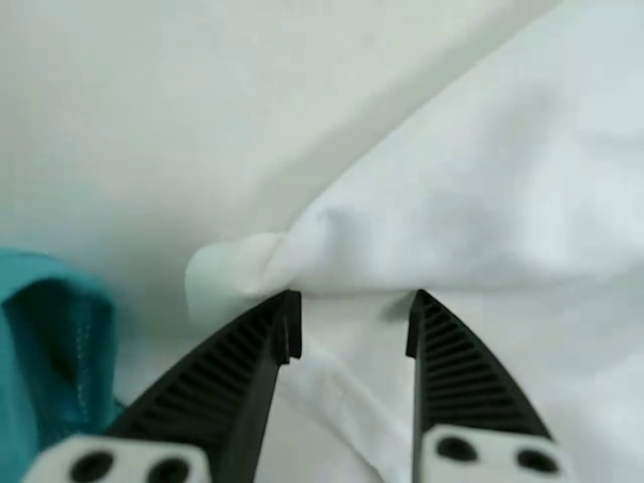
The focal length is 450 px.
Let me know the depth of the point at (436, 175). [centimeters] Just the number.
11.2
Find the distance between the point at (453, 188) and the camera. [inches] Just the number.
4.4
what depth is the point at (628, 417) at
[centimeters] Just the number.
15.3
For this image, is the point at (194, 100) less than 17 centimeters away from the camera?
Yes.
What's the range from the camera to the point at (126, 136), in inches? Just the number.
4.3
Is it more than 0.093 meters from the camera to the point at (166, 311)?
Yes.
